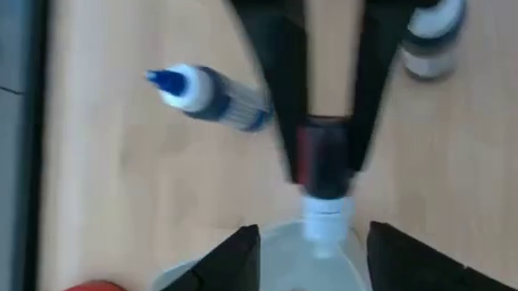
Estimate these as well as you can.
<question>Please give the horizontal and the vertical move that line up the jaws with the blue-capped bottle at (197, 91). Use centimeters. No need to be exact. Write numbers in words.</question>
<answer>left: six centimetres and up: two centimetres</answer>
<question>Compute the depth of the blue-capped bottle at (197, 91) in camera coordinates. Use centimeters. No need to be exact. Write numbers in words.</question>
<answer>twenty-two centimetres</answer>
